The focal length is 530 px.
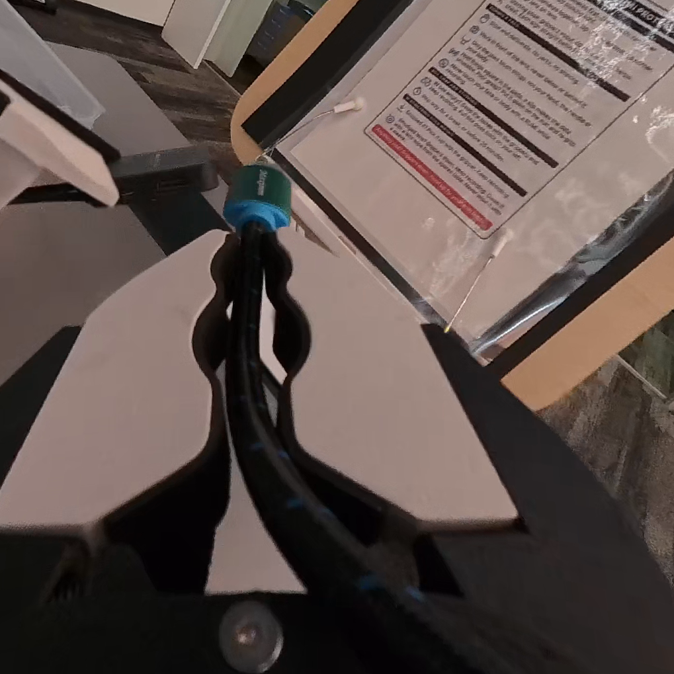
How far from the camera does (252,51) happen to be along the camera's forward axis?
3.549m

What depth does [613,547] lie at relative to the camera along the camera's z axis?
71 millimetres

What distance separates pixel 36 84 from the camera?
16.68 inches

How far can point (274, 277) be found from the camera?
12.0cm

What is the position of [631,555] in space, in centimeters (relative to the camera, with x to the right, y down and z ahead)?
(3.2, 2.3, 7.0)

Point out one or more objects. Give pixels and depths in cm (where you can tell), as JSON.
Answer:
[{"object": "black HDMI cable", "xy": [262, 407]}, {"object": "switch", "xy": [167, 170], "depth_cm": 22.9}]

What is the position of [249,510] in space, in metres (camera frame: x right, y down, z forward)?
(-0.065, 0.111, 0.373)

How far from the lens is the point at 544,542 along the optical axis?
0.070 m

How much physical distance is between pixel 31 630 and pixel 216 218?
575 mm

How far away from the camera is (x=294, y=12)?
10.901ft

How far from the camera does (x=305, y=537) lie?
2.58 inches

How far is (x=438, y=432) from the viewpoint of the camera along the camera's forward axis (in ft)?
0.264
